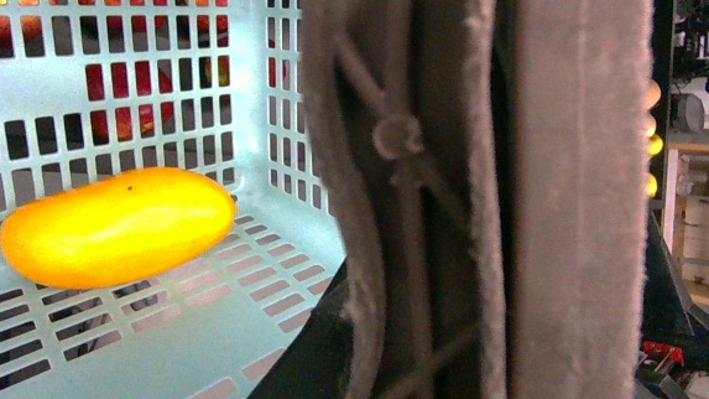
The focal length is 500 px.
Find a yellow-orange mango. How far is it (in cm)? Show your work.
Pixel: (115, 228)
Edges: (103, 179), (134, 281)
Size in pixels = √((134 - 103)² + (281 - 179)²) = 107 px
Real size ≈ 5.7 cm
Depth = focal length · real size / size in pixels = 500 · 5.7 / 107 = 26.6 cm
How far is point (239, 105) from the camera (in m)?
0.338
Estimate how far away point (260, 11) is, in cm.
32.1
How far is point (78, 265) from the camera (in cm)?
24.2
